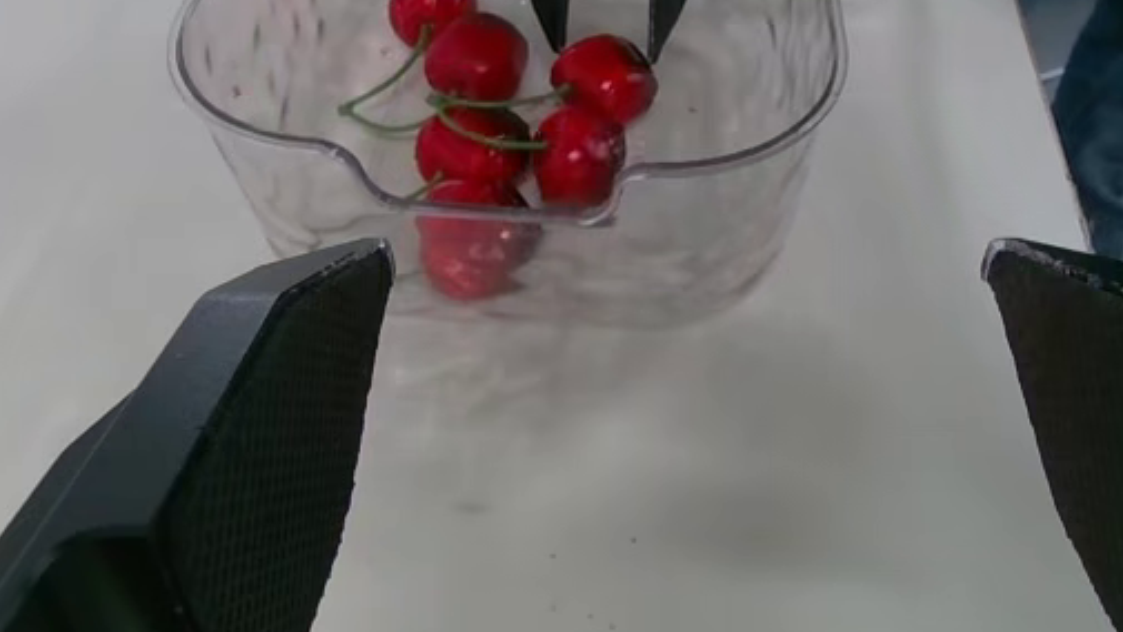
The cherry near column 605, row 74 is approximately 1.2 inches in width.
